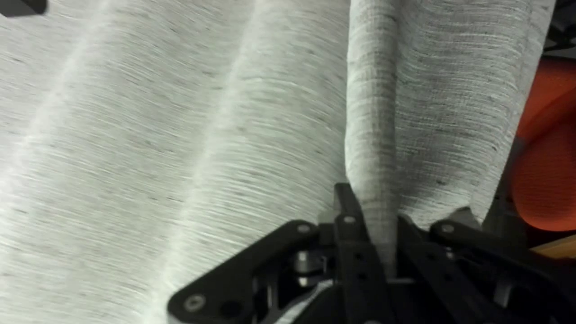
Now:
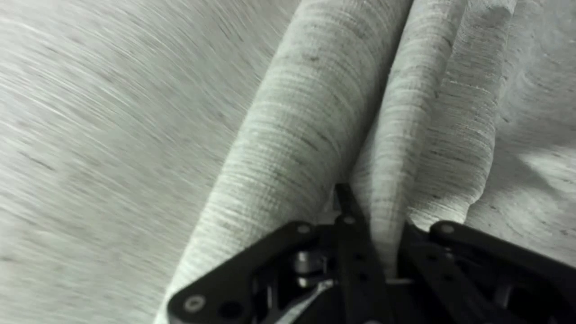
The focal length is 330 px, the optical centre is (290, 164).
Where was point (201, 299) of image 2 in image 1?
on the gripper
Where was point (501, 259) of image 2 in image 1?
on the gripper
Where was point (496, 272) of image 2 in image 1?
on the gripper
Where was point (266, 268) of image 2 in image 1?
on the gripper
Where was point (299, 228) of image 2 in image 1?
on the gripper
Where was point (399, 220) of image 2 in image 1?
on the gripper
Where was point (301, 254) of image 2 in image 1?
on the gripper
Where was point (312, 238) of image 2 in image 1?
on the gripper
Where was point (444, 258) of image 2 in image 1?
on the gripper
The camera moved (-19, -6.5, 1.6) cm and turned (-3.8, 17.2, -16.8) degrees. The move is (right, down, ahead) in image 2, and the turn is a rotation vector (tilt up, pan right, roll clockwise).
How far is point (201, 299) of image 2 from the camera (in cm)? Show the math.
Same point in image 1: it moves with the camera, so can't triangulate
Depth by eye ≈ 8.8 cm
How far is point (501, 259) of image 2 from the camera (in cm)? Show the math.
Same point in image 1: it moves with the camera, so can't triangulate
Depth by eye ≈ 10.3 cm
